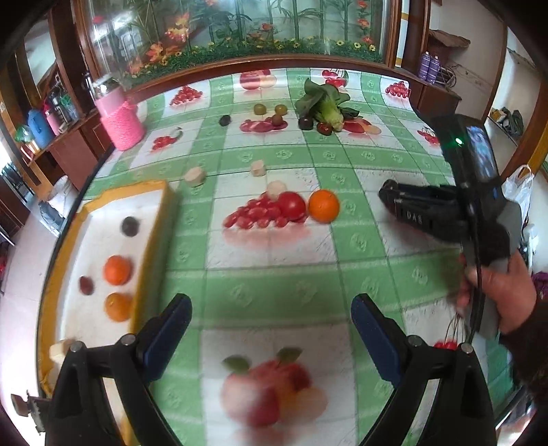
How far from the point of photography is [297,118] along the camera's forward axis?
35.8 cm

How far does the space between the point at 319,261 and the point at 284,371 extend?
0.360ft

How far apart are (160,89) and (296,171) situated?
1.16 meters

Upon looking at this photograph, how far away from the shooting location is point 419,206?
15.4 cm

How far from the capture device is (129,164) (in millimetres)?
325

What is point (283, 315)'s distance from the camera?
0.18 meters

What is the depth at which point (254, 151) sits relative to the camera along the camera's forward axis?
0.992 feet

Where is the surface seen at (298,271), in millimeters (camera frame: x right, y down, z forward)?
(27, 34, 201)

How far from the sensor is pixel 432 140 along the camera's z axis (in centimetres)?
33.0

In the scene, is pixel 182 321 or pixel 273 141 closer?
pixel 182 321

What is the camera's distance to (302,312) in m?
0.18

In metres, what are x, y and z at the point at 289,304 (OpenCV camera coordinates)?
(0.017, 0.061, 0.184)

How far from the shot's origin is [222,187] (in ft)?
0.87

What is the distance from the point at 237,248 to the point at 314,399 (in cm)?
16.5

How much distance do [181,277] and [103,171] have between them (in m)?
0.34

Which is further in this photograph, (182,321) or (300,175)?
(300,175)

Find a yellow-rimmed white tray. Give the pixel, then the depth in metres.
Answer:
[150, 240], 0.177 metres
